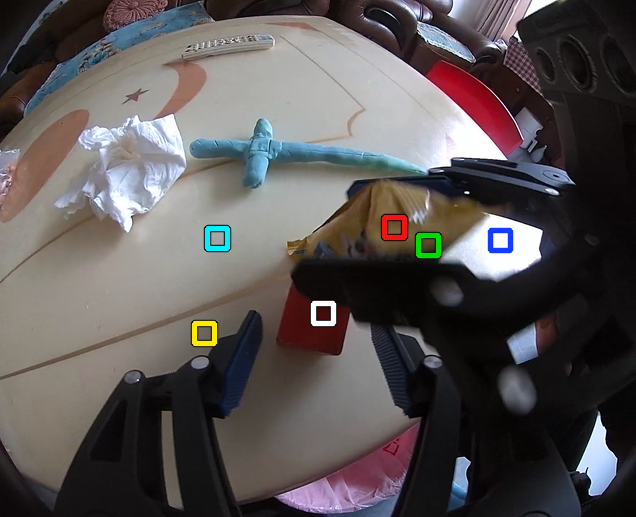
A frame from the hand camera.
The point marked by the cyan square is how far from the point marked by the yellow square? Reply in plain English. The distance is about 2.3 inches.
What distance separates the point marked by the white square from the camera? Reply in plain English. I'd estimate 4.2 inches.
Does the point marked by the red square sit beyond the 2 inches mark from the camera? yes
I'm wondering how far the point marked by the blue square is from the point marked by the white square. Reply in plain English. ~7.7 inches
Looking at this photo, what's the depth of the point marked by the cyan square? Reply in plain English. 5.6 inches or so.
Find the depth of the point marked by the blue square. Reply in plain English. The depth is 7.4 inches.
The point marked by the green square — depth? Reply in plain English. Maybe 2.9 inches.
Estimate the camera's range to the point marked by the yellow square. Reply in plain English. About 4.7 inches from the camera.
